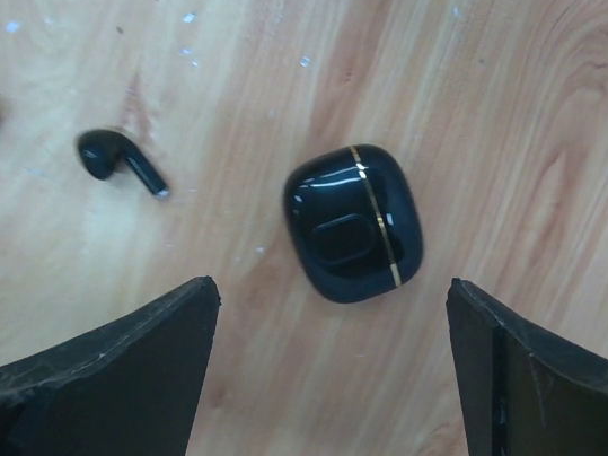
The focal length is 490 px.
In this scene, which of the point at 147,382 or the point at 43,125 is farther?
the point at 43,125

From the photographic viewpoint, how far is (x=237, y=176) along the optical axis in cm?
17.7

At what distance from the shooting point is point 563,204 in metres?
0.19

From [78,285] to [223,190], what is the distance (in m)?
0.06

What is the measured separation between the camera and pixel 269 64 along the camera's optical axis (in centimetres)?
16.9

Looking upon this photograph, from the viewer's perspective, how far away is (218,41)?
0.547 feet

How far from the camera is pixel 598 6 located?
0.561ft

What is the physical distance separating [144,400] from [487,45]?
15.9cm

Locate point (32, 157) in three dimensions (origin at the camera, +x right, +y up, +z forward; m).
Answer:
(-0.091, 0.024, 0.172)

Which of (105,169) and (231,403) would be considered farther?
(231,403)

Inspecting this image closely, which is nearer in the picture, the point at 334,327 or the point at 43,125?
the point at 43,125

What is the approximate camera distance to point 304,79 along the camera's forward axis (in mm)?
171

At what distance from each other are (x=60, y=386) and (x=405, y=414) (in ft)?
0.53

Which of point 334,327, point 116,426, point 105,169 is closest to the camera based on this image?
point 116,426

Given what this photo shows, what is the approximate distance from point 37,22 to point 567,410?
18.1cm

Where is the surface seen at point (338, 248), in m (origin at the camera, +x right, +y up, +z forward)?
(0.012, -0.007, 0.161)

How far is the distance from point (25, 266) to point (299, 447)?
127 millimetres

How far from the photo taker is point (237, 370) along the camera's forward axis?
0.637 feet

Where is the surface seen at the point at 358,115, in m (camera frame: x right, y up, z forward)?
(0.020, 0.040, 0.175)

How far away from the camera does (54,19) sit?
0.16m

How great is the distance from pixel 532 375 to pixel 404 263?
9.2 centimetres

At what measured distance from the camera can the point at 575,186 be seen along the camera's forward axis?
7.32 inches

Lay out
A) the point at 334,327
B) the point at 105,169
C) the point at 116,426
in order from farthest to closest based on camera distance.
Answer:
1. the point at 334,327
2. the point at 105,169
3. the point at 116,426
